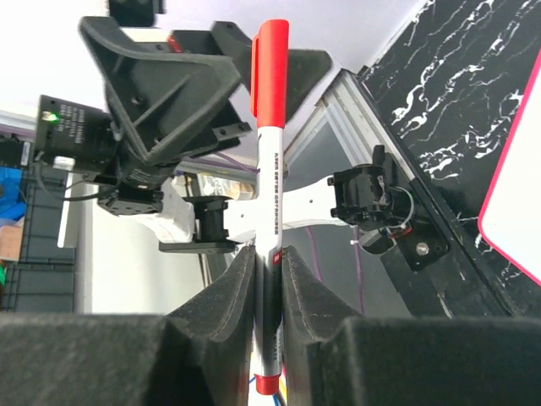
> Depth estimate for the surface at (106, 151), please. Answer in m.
0.302 m
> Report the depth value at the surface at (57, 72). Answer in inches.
23.4 in
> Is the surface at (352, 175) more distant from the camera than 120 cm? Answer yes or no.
no
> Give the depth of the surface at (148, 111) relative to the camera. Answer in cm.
21.9 cm
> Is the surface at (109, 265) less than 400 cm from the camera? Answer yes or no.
yes
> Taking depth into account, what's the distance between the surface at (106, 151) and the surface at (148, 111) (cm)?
10.5 cm
